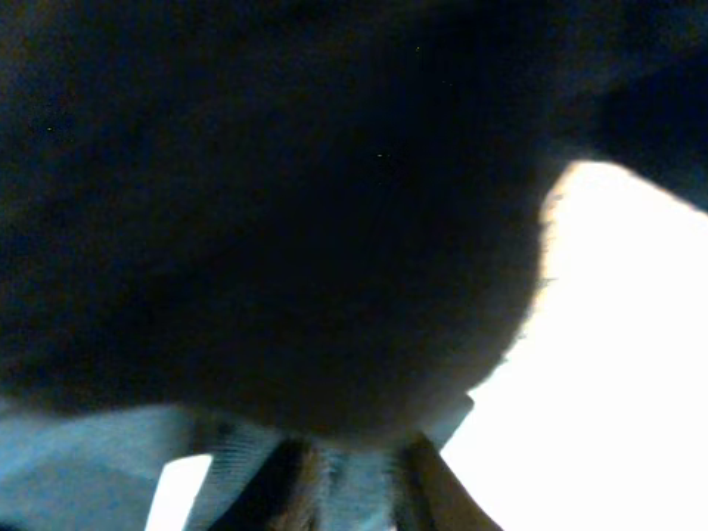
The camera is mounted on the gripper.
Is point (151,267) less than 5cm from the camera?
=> nope
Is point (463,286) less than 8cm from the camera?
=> nope
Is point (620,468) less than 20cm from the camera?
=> yep
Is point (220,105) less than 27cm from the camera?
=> yep
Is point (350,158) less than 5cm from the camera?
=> nope
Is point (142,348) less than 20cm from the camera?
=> yep
